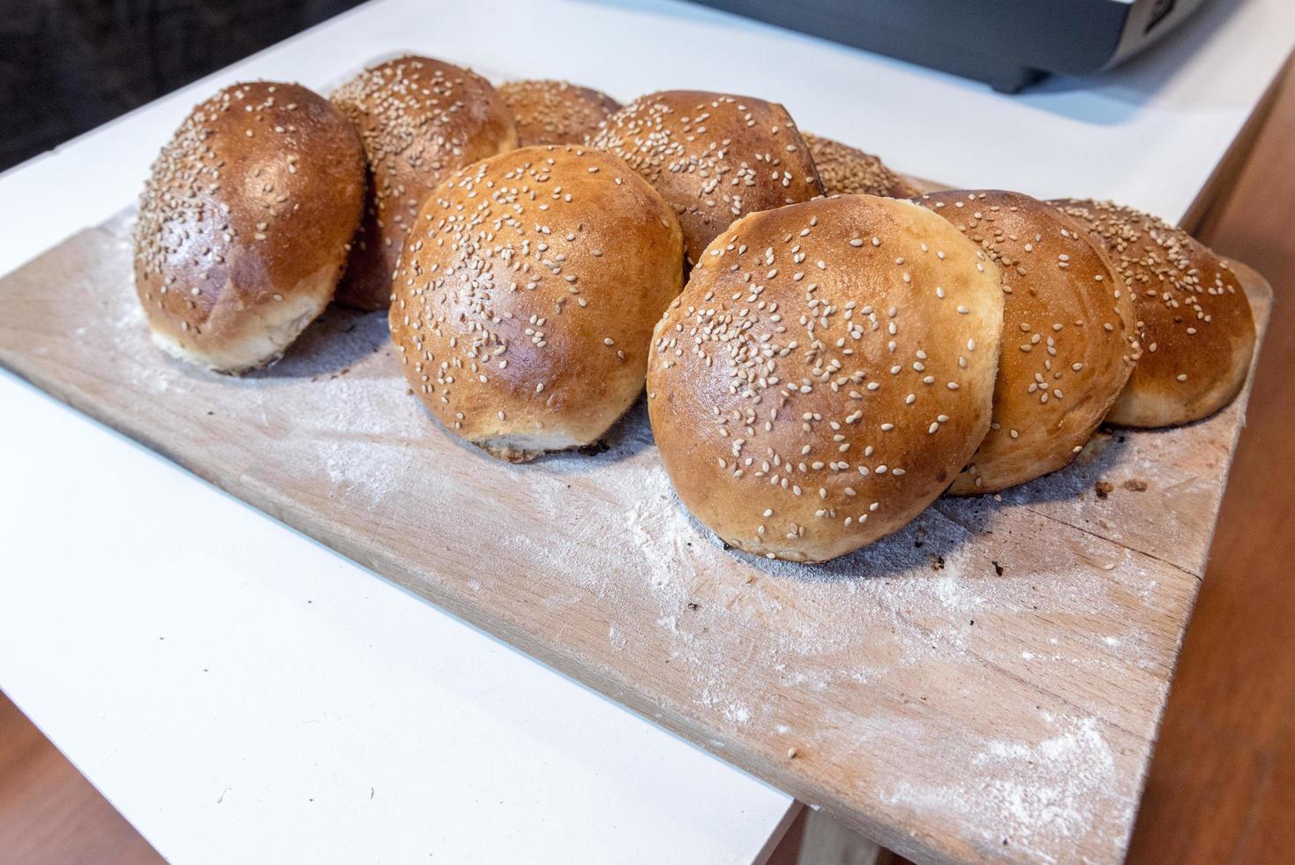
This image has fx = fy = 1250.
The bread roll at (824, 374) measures 10 centimeters across.
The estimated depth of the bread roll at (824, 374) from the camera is 33 centimeters.
